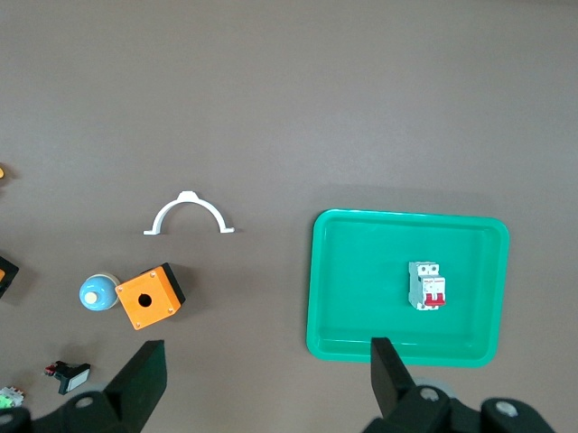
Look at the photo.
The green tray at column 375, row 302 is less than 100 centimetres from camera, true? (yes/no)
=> Yes.
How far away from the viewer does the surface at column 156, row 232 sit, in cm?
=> 58.8
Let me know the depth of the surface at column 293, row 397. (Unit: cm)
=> 63.4
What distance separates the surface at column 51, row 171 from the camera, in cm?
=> 59.5
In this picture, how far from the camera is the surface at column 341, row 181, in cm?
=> 60.1
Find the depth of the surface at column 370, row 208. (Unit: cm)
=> 60.6
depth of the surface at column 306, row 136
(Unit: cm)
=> 59.3
